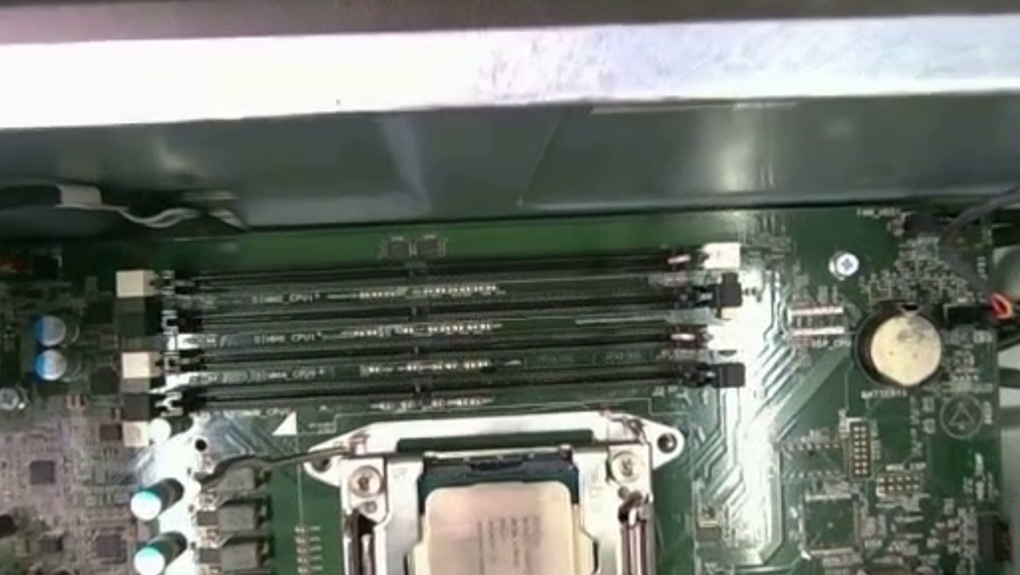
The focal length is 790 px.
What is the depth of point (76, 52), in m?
0.064
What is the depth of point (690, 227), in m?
0.215
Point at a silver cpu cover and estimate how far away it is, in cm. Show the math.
Position in the image: (549, 512)
Edge pixels: (344, 560), (652, 542)
Apparent size = √((652 - 344)² + (560 - 542)²) = 309 px
True size ≈ 8.2 cm
Depth = focal length · true size / apparent size = 790 · 8.2 / 309 = 21.0 cm
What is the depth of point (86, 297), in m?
0.210
